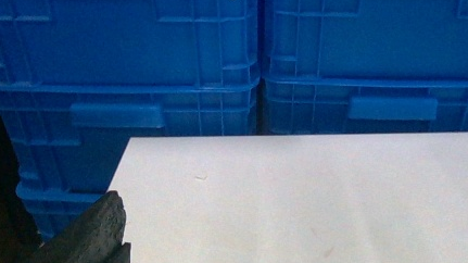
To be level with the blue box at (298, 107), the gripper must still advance 39 cm.
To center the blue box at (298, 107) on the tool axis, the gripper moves 3 cm to the right and 20 cm down.
